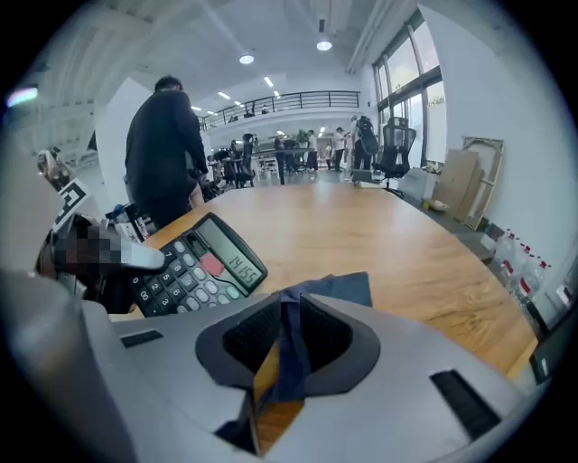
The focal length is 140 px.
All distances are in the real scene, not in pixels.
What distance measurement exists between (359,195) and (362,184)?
175 mm

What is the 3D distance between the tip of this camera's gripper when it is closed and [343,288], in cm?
8.6

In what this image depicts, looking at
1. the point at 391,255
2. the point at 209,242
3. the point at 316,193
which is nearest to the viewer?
the point at 209,242

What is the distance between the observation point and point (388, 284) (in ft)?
0.565

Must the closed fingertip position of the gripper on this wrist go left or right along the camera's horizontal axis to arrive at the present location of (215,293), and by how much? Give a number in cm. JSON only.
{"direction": "left", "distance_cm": 8.5}

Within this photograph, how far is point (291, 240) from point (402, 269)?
0.228 m

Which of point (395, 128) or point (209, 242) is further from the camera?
point (395, 128)

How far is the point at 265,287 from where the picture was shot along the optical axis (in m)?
0.197

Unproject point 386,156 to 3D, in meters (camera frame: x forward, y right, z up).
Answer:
(1.586, 1.372, 1.010)

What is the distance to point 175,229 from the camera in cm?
42.8

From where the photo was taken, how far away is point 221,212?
526 millimetres

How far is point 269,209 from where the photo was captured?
1.656 feet

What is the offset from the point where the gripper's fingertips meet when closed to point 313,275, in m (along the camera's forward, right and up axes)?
(0.104, 0.045, -0.025)

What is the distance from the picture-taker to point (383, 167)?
1646 millimetres

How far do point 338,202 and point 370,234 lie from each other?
250 millimetres

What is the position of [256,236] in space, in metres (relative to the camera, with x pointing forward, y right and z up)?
(0.334, -0.084, -0.023)

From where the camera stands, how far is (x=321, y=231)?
33.3 cm

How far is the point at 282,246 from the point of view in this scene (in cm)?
28.9

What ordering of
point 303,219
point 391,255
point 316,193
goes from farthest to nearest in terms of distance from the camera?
1. point 316,193
2. point 303,219
3. point 391,255

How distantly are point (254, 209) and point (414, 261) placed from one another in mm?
514

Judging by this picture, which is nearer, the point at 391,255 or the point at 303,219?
the point at 391,255

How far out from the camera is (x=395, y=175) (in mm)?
1652

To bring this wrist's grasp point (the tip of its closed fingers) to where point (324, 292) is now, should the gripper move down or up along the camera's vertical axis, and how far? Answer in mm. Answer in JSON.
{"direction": "down", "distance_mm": 26}

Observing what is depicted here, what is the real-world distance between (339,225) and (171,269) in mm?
354

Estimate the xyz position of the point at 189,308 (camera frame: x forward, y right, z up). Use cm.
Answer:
(12.2, -11.7, -9.5)

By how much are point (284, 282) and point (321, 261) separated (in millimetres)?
78

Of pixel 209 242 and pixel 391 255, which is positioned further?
pixel 391 255
